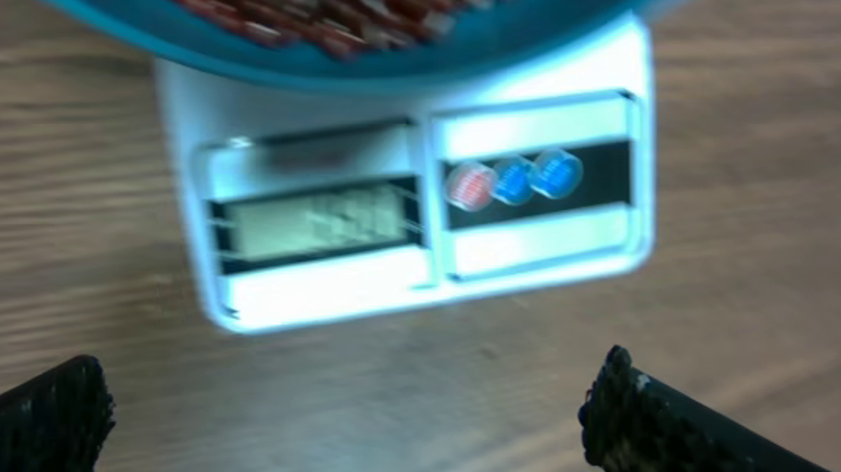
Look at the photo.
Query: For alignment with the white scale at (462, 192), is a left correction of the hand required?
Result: no
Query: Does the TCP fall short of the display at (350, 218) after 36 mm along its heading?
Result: yes
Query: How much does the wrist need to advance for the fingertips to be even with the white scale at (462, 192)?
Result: 8.0 cm
